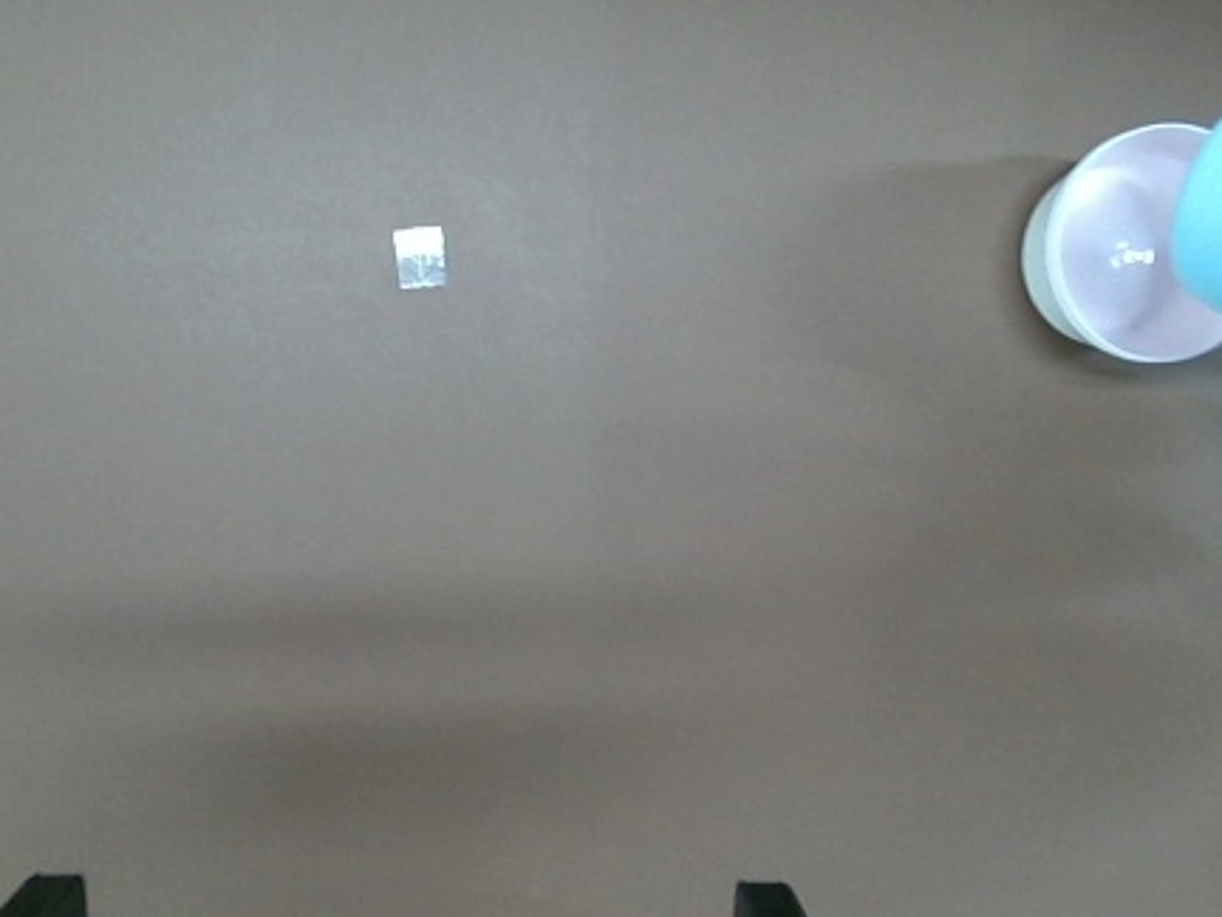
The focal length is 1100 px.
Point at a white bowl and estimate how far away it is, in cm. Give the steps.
Position in the image: (1101, 278)
Edge pixels: (1105, 141), (1140, 359)
Size in pixels = √((1140 - 1105)² + (359 - 141)²) = 221 px
Physical size ≈ 11.3 cm
Depth = focal length × physical size / size in pixels = 1100 × 11.3 / 221 = 56.2 cm
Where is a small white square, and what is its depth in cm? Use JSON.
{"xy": [422, 264], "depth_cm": 56.5}
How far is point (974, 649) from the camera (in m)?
0.612
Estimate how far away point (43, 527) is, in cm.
56.5
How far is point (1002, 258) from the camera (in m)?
0.588
